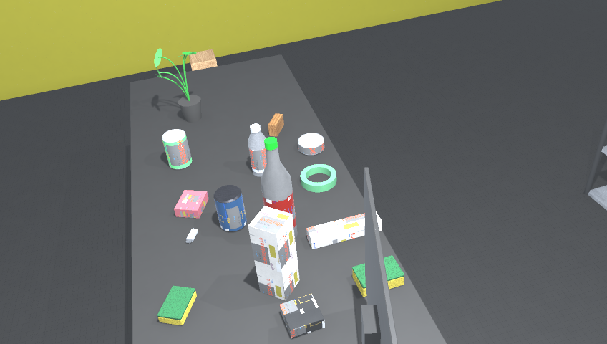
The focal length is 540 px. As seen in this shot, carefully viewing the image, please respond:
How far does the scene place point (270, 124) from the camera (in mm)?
1803

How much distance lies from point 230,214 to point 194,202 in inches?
6.30

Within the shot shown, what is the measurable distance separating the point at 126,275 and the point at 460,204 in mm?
1477

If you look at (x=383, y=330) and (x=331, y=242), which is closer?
(x=383, y=330)

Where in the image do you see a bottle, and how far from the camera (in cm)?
[257, 150], 158.7 cm

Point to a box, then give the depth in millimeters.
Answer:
[275, 252], 1164 millimeters

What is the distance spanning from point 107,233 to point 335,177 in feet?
4.39

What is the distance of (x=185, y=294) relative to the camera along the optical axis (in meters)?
1.26

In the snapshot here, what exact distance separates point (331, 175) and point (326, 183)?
3.7cm

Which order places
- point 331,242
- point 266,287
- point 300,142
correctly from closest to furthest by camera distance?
point 266,287
point 331,242
point 300,142

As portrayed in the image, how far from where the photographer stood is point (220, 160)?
1734 mm

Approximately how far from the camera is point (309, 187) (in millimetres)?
1563

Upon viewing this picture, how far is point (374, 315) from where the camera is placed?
85.9 cm

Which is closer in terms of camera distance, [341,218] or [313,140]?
[341,218]

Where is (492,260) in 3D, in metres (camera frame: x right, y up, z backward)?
(0.749, -0.351, -2.136)

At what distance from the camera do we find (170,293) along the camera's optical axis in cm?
126.3

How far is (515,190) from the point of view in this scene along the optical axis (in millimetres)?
2462

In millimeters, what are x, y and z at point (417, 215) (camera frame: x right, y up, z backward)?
(505, -192, -2381)

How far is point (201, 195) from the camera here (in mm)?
1546
